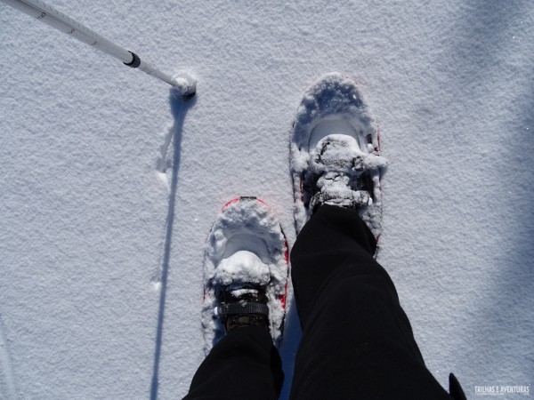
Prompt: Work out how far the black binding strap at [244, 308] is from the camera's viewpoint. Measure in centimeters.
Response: 118.7 cm.

